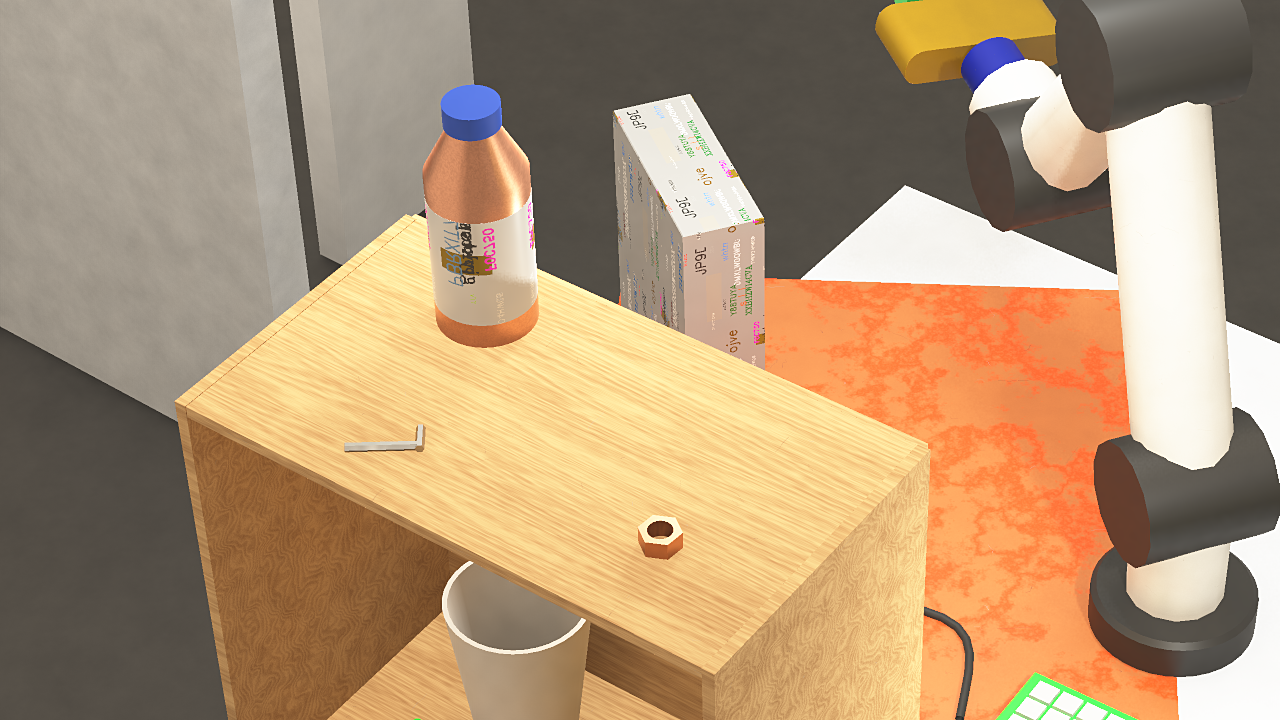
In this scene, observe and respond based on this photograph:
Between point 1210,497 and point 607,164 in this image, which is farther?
point 607,164

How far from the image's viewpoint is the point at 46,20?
135.39 inches

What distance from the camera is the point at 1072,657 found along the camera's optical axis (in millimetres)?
2274

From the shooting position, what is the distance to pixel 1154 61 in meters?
2.04

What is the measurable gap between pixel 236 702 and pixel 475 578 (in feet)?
0.50

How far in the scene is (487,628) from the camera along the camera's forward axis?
71.49 inches

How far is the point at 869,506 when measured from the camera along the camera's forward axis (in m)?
1.53

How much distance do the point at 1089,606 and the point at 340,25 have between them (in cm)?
170.4

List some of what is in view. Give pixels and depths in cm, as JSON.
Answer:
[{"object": "cup", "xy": [514, 625], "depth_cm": 182.3}, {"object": "box", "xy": [688, 230], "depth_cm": 232.6}]

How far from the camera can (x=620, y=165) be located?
245.9cm

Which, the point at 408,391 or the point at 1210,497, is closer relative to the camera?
the point at 408,391

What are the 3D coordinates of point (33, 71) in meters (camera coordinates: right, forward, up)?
(-0.678, 3.513, 0.323)

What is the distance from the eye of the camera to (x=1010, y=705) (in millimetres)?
2222

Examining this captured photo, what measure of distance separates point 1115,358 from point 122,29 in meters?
1.30

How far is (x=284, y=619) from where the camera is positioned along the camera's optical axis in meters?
1.76

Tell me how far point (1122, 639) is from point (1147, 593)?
1.49 inches

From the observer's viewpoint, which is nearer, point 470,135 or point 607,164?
point 470,135

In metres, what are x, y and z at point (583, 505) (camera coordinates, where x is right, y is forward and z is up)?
(-0.028, 1.541, -0.071)
